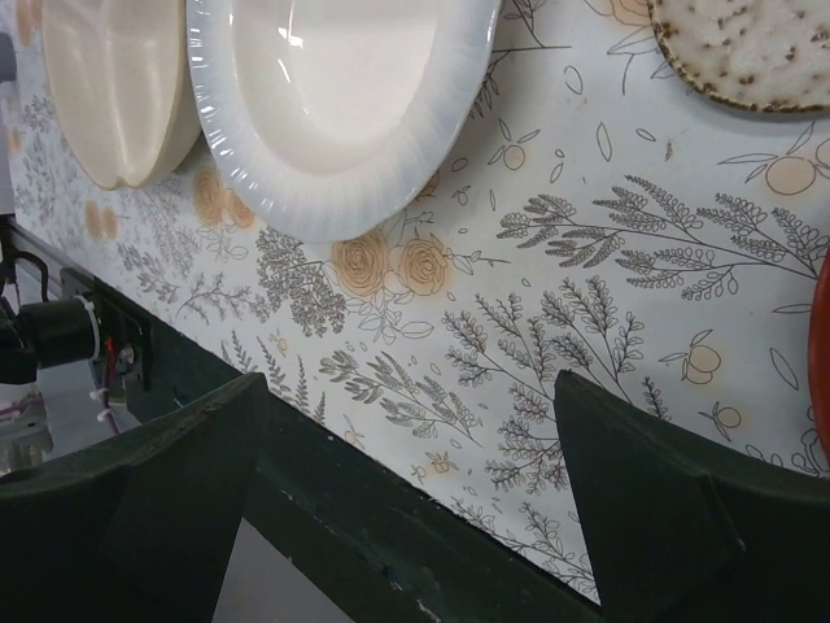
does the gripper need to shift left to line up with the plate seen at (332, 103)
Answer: Yep
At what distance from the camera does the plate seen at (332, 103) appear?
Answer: Its depth is about 23.9 cm.
